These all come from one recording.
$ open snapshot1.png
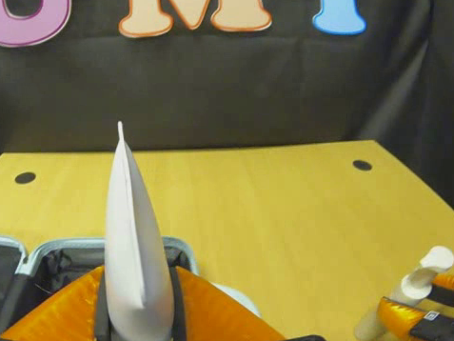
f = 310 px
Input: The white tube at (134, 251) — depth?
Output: 97 mm
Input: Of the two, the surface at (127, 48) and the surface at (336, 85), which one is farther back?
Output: the surface at (336, 85)
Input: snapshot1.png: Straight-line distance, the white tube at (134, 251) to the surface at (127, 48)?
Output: 618 mm
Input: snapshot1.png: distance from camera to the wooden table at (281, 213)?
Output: 573 mm
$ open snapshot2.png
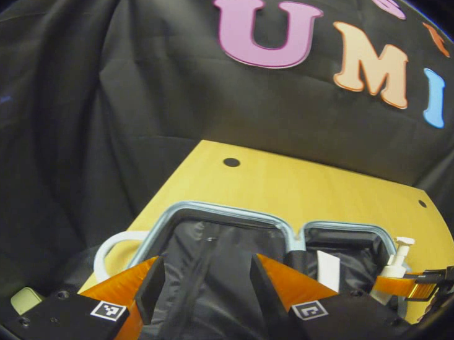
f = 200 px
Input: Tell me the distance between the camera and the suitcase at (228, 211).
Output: 342 mm
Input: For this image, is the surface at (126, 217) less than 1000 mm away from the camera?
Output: yes
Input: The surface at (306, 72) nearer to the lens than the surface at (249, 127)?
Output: yes
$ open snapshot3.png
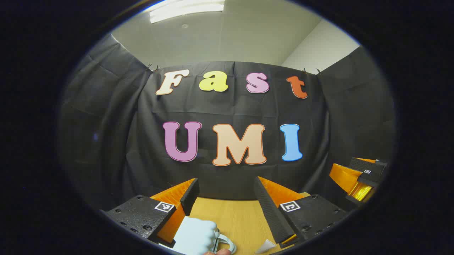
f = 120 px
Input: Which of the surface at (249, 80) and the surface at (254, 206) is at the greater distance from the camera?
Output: the surface at (249, 80)
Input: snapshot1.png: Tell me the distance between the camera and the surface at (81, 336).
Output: 77 mm
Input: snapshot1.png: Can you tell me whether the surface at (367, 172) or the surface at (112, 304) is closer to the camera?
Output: the surface at (112, 304)
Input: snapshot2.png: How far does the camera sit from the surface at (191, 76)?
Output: 577 mm
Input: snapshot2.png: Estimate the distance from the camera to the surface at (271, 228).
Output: 336 mm
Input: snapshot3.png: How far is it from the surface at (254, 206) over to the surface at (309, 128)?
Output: 745 mm
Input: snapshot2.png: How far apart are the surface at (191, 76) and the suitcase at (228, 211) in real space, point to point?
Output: 503 mm
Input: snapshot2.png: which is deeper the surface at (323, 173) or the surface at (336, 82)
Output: the surface at (323, 173)
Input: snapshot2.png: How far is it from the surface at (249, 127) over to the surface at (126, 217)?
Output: 710 mm
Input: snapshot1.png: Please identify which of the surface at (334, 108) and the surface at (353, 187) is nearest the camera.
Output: the surface at (353, 187)
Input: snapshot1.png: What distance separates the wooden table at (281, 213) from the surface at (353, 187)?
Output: 209 mm
